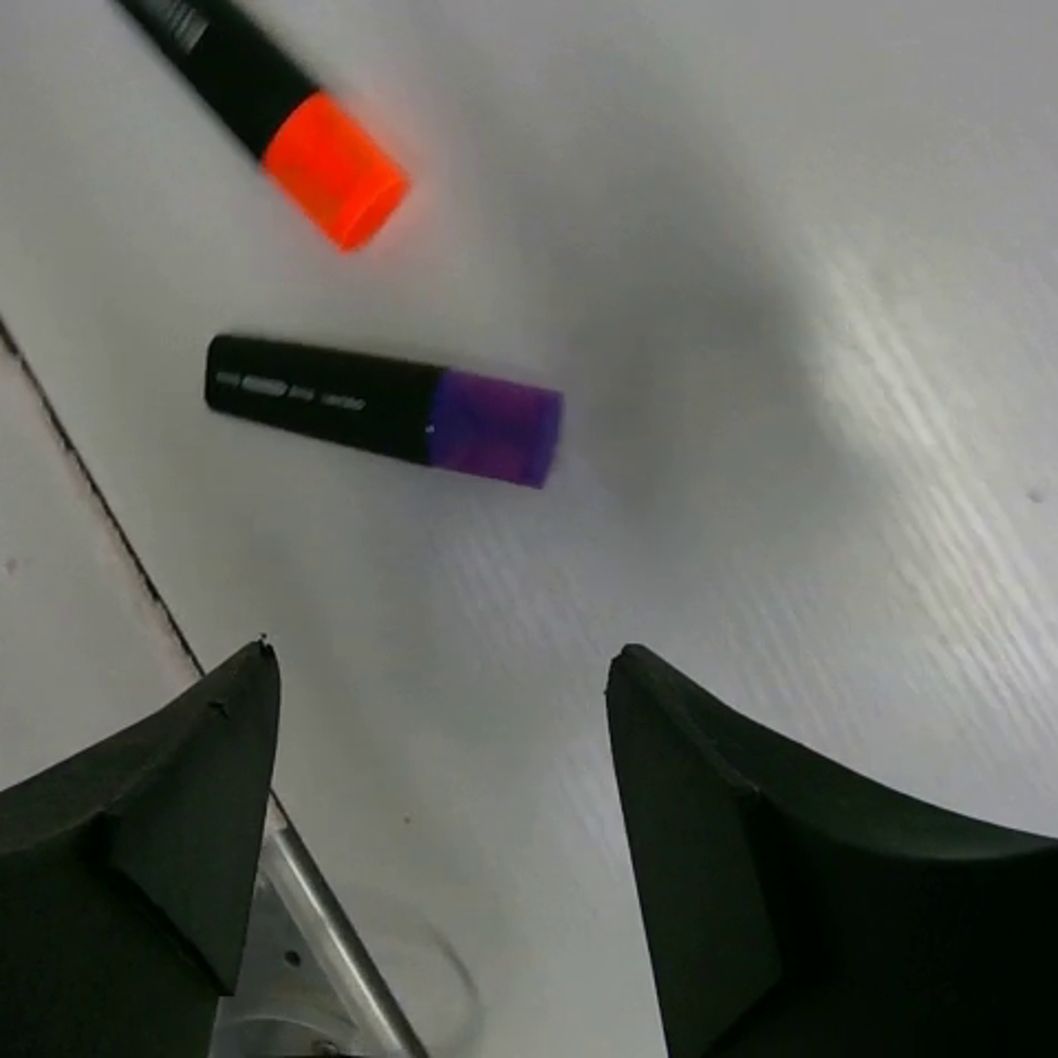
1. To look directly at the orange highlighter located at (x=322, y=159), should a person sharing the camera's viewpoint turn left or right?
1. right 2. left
2. left
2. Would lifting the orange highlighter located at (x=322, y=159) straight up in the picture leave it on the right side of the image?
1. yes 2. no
2. no
